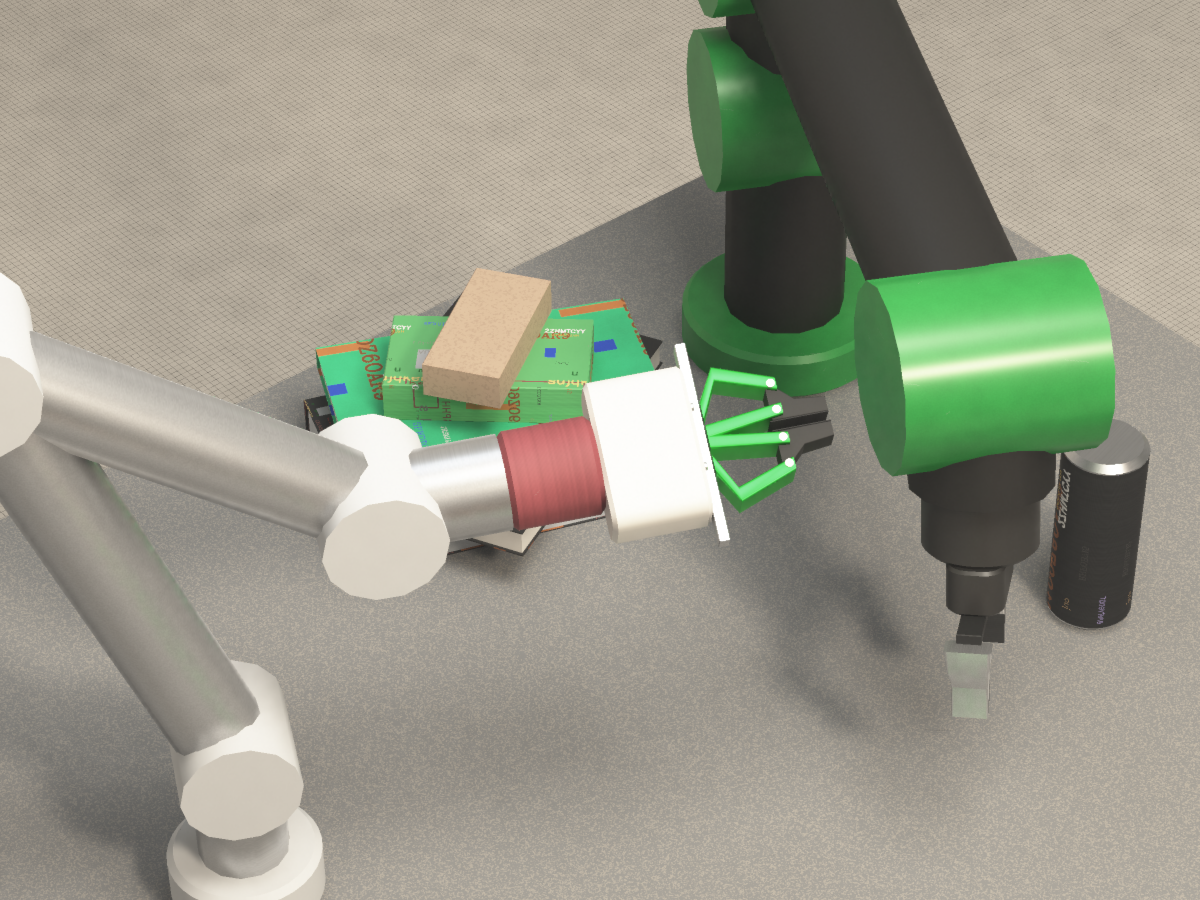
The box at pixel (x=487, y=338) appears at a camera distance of 2.07 metres.
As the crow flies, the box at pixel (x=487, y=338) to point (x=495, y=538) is 0.13 metres.
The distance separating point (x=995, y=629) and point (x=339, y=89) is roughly 2.40 metres.
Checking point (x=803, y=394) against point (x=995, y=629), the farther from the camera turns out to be point (x=803, y=394).
